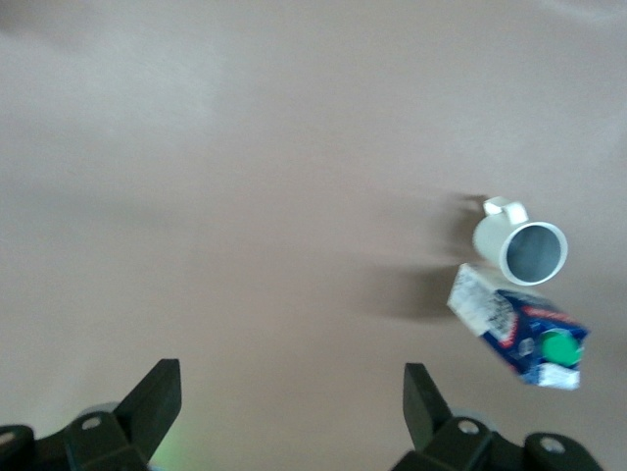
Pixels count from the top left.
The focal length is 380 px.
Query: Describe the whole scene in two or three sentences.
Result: A plain, light greyish surface fills most of the view, and two black gripper fingers reach in from the bottom edge. On the right, a white mug with a grey-looking interior sits next to a blue and white carton with a green cap. The gripper is open and holds nothing between its fingers.
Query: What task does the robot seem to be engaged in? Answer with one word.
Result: Grasping
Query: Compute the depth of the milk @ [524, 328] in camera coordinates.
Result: 42.7 cm
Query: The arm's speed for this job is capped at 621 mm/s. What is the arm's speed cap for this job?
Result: 621 mm/s
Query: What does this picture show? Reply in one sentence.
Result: A black two-fingered gripper is over a plain pale surface, with a white mug and a blue and white carton with a green cap on the right.
